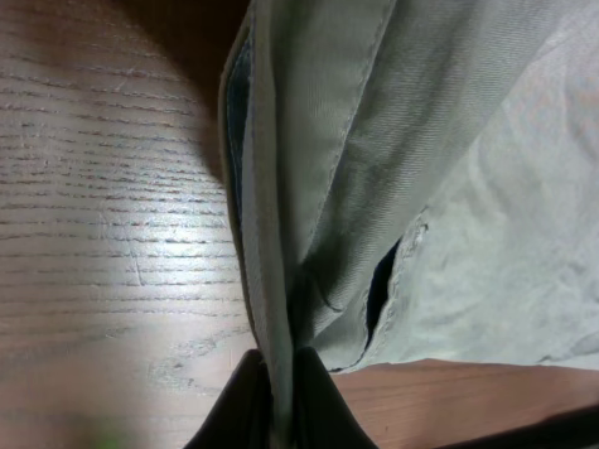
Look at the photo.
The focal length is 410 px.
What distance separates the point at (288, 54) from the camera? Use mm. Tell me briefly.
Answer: About 123 millimeters.
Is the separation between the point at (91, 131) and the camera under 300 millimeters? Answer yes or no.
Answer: yes
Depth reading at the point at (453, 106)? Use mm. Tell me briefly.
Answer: Around 148 millimeters.
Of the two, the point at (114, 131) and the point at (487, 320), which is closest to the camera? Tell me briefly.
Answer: Looks like the point at (114, 131).
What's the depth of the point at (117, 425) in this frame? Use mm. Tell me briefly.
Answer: I'd estimate 203 millimeters.
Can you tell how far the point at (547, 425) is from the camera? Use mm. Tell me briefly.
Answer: Roughly 434 millimeters from the viewpoint.
